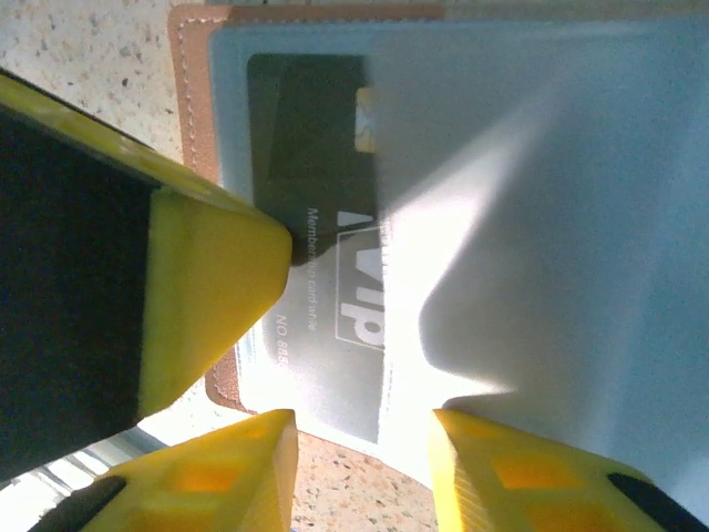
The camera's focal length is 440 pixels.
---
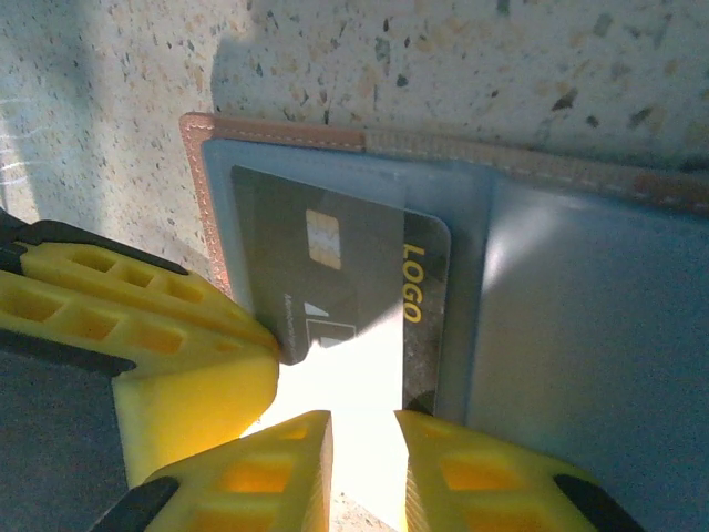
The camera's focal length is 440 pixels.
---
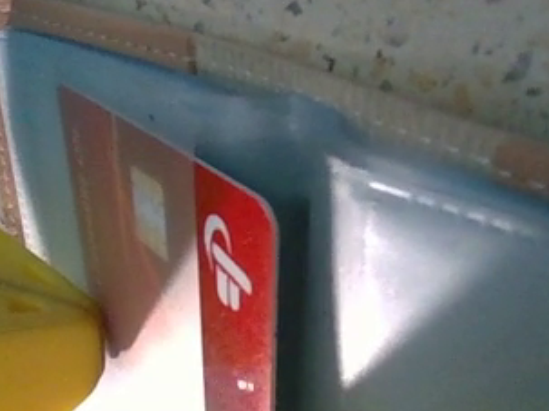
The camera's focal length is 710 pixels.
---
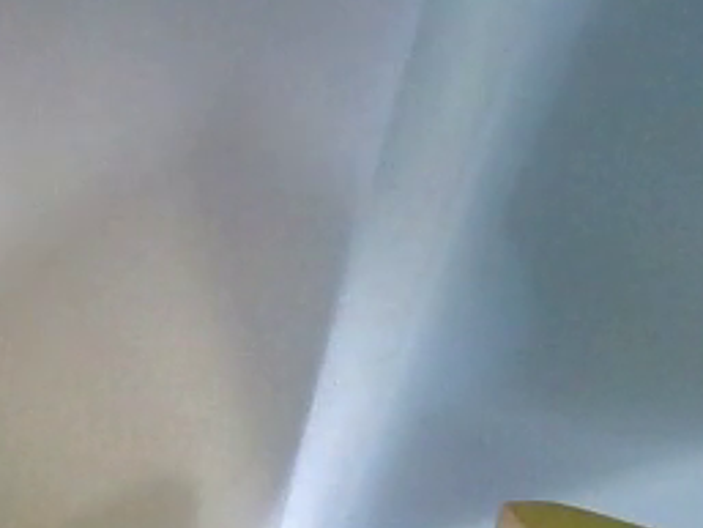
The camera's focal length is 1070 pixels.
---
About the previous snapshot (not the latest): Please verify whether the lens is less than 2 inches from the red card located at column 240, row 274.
No.
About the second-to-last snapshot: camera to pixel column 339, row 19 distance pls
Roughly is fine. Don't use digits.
Three inches.
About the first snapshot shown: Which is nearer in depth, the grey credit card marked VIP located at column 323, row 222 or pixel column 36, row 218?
Pixel column 36, row 218.
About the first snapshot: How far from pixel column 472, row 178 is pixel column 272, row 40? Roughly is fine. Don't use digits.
Two inches.
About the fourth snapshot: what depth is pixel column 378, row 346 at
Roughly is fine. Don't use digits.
Four inches.
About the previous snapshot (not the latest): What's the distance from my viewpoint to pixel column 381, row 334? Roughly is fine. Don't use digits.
Three inches.
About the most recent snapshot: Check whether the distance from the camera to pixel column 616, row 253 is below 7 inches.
Yes.
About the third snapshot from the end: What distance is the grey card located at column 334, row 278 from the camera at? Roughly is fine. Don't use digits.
Four inches.
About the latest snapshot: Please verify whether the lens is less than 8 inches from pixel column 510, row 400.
Yes.
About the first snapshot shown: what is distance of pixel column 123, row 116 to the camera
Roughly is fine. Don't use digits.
Four inches.
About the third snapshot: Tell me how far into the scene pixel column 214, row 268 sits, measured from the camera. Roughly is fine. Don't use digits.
Three inches.
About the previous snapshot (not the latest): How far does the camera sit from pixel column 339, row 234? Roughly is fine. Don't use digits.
Three inches.
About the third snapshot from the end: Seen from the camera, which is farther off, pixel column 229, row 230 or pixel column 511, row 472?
Pixel column 229, row 230.
